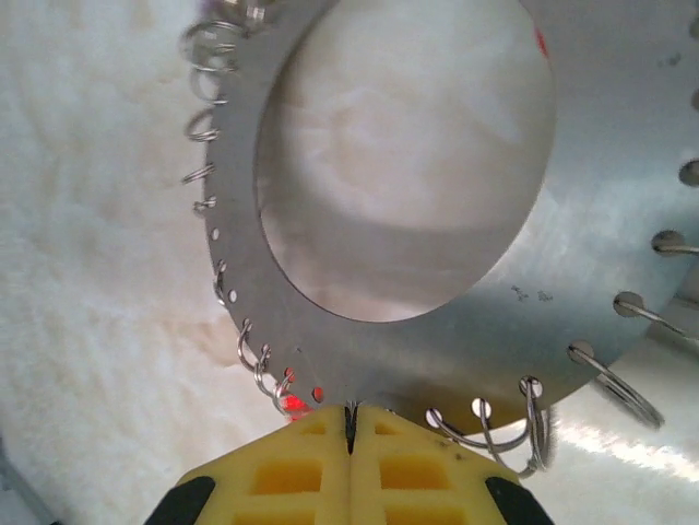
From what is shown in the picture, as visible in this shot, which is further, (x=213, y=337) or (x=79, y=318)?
(x=79, y=318)

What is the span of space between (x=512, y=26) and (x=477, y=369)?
0.08 m

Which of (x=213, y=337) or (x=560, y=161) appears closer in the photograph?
(x=560, y=161)

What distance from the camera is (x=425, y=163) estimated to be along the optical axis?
11.8 cm

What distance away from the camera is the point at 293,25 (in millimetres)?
132

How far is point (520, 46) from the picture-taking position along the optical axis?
0.319ft

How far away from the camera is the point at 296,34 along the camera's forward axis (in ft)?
0.43

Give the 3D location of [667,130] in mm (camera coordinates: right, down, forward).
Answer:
(54, -23, 72)

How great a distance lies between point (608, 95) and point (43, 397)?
490 millimetres

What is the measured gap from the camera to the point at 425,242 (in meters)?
0.12

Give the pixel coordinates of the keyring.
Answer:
(590, 219)

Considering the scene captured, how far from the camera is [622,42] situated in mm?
76

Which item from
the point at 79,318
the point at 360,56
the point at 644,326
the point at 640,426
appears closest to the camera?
the point at 644,326

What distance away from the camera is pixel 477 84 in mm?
105

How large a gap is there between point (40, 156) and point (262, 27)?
23.2 centimetres

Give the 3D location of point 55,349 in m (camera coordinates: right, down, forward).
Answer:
(-0.242, 0.068, 0.350)

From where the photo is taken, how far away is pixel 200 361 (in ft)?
0.69

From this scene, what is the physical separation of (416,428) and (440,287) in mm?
51
